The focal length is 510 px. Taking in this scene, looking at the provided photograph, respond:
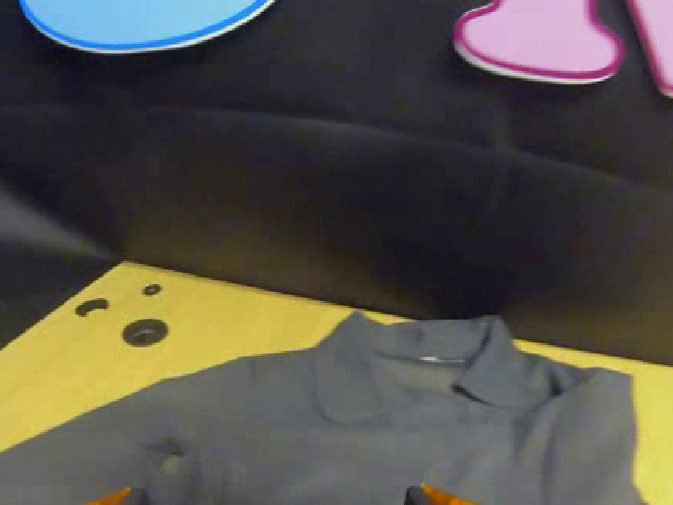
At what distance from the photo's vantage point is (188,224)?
557mm

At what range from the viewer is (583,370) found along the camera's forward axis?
0.465 m

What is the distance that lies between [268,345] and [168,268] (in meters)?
0.212

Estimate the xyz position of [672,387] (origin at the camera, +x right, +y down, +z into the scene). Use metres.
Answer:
(0.399, 0.165, 0.466)

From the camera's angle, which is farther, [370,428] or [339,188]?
[339,188]

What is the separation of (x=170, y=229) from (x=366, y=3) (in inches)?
14.75

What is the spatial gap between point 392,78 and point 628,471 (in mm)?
420

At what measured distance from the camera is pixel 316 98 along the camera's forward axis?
1.290 ft

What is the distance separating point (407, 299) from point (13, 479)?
448 mm

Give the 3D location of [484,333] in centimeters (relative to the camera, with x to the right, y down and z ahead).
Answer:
(16.4, 9.8, 52.6)

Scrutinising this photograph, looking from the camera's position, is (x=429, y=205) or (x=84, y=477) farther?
(x=429, y=205)

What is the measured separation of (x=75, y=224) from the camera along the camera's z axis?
604mm

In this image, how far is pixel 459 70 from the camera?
0.346m

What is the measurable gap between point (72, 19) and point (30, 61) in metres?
0.106

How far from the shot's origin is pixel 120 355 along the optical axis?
494 millimetres

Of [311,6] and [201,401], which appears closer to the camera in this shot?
[311,6]

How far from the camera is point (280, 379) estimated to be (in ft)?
1.506

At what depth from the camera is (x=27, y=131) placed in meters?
0.496

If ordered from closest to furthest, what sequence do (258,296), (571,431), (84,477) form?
(84,477) < (571,431) < (258,296)

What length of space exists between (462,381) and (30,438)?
0.413 meters

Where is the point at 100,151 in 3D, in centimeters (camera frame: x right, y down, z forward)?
(-25.4, -13.1, 49.2)

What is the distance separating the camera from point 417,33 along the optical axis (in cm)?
33.3

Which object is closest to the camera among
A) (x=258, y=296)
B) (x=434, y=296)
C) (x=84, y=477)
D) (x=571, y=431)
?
(x=84, y=477)
